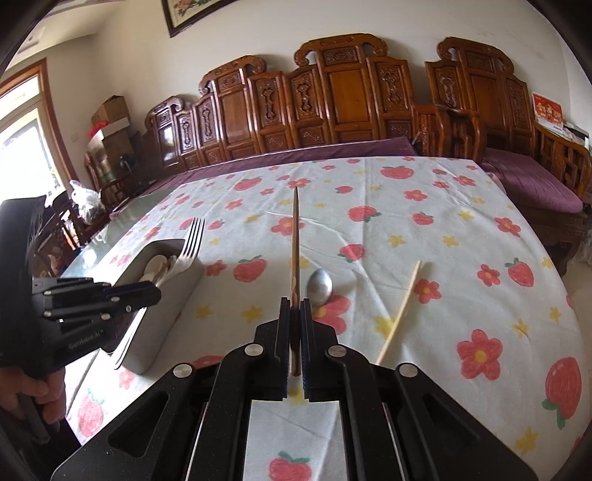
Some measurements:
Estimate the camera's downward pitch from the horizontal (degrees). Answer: 36
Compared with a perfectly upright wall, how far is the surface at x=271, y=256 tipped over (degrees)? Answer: 90
